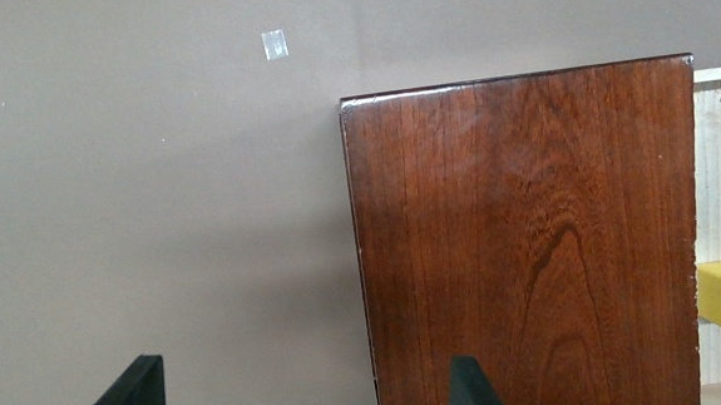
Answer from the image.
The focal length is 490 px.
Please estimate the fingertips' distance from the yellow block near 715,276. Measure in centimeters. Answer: 43.9 centimeters
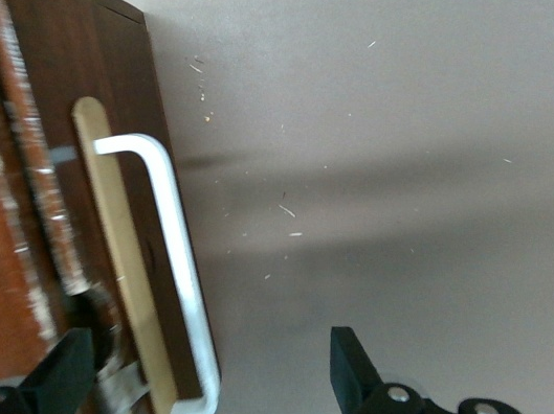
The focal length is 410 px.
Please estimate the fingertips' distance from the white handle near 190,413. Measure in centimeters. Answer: 8.6 centimeters
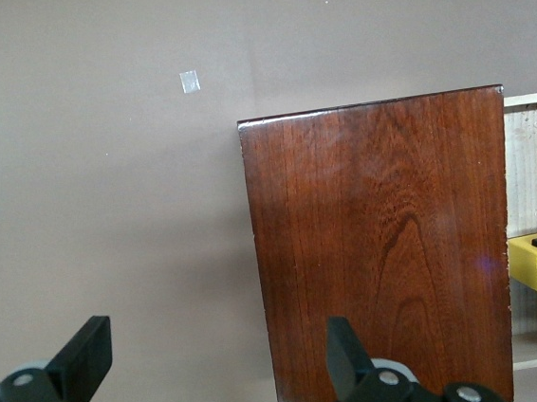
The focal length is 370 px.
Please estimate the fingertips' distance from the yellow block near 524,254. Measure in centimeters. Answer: 43.5 centimeters
